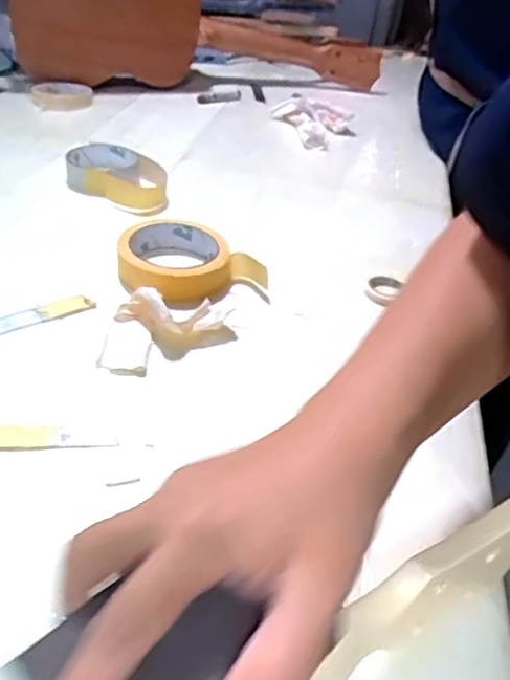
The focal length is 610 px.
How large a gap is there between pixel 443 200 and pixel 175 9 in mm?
484

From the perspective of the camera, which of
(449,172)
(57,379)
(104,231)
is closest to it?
(57,379)

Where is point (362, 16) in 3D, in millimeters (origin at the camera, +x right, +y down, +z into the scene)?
(232, -703, 1440)

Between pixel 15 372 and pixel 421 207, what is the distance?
0.513 metres

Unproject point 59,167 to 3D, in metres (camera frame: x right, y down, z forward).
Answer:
(-0.225, -0.197, 0.713)

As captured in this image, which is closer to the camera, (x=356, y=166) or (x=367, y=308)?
(x=367, y=308)

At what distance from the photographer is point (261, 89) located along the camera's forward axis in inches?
40.40

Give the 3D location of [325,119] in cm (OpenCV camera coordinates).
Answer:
(9.9, -31.5, 93.1)

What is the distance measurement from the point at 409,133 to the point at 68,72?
0.505 m

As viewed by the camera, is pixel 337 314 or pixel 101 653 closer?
pixel 101 653

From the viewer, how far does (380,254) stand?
2.065 feet

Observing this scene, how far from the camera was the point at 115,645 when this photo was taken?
0.592ft

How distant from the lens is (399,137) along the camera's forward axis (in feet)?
3.097

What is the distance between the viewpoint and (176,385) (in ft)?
1.477

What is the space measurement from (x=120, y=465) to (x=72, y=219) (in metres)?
0.359

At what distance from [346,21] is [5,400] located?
1.315 meters

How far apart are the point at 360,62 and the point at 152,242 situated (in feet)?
2.110

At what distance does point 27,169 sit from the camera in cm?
71.4

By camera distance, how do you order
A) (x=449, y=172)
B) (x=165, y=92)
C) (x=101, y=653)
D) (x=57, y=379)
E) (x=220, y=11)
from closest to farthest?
(x=101, y=653) → (x=57, y=379) → (x=449, y=172) → (x=165, y=92) → (x=220, y=11)

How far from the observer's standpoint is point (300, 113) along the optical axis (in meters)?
0.914

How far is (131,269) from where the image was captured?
1.733 ft

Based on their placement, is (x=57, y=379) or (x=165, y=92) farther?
(x=165, y=92)

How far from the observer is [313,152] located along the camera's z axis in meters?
0.848
